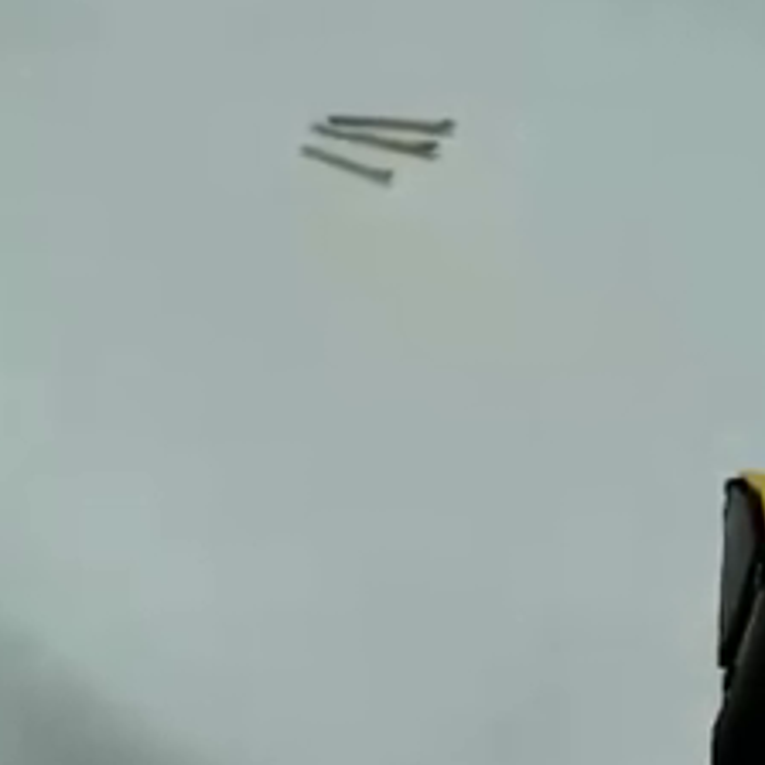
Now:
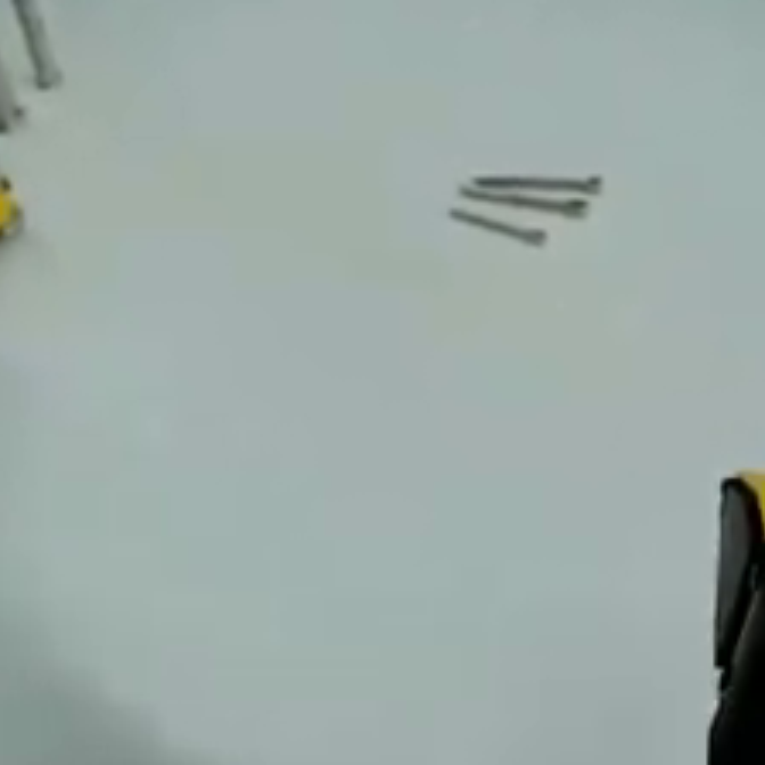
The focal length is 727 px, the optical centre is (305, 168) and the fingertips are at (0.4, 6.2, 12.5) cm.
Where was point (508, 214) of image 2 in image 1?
[359, 152]
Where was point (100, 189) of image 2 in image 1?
out of view
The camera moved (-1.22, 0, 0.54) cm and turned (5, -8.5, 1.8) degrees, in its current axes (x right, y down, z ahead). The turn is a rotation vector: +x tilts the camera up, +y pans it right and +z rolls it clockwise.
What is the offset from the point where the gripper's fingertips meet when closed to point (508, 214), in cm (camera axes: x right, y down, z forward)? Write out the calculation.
Same point in image 1: (359, 152)
Lens distortion: too large to triangulate
Depth: about 27.5 cm
Right of the camera: about 7.9 cm
Down from the camera: about 1.8 cm
From the fingertips = (right, down, depth) - fingertips = (7.9, 1.8, 27.5) - (0.4, 6.2, 12.5) = (7.5, -4.4, 15.0) cm
Between the fingers? no
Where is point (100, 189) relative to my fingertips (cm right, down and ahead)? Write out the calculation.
Same point in image 1: out of view, so can't triangulate
Depth: about 33.1 cm
Right of the camera: about -9.6 cm
Down from the camera: about 1.0 cm
From the fingertips = (right, down, depth) - fingertips = (-9.6, 1.0, 33.1) - (0.4, 6.2, 12.5) = (-10.0, -5.2, 20.6) cm
Between the fingers? no
